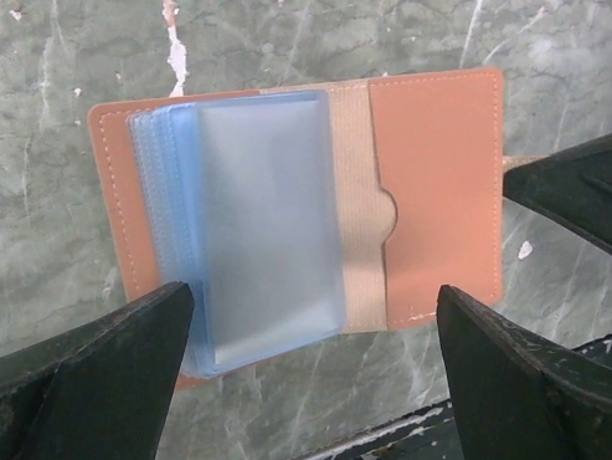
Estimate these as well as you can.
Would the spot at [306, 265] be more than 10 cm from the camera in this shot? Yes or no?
yes
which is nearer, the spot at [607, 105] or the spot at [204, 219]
the spot at [204, 219]
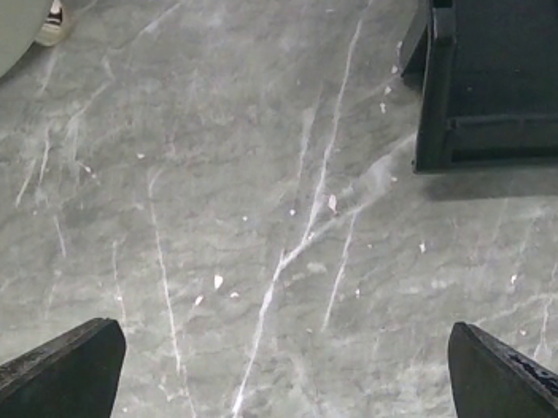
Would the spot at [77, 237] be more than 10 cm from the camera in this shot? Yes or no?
yes
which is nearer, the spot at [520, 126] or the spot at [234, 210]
the spot at [520, 126]
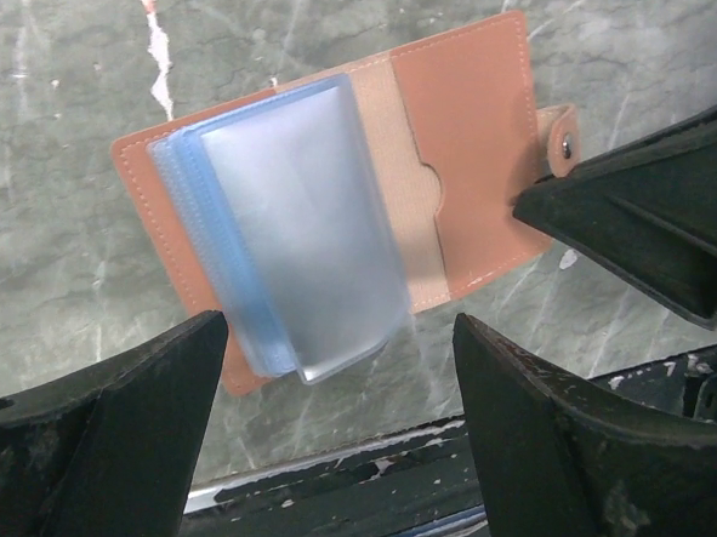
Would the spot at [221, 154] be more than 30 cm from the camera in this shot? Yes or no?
no
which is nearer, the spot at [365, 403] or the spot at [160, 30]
the spot at [160, 30]
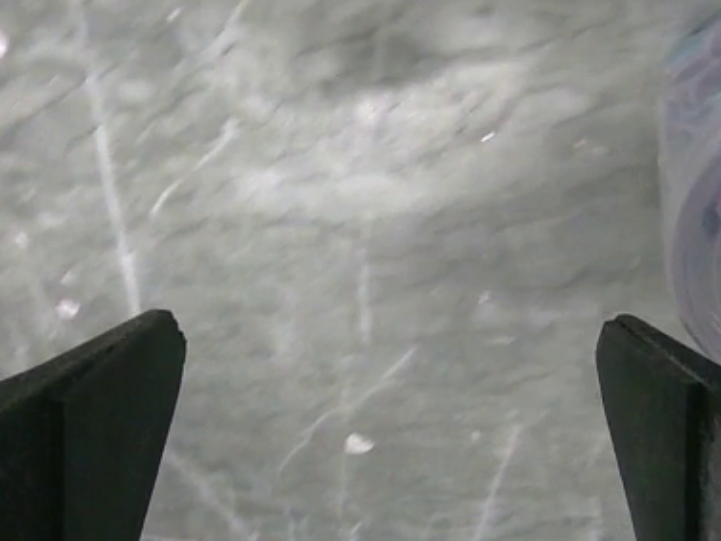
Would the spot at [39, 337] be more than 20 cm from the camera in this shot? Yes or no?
yes
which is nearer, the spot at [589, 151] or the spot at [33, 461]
the spot at [33, 461]
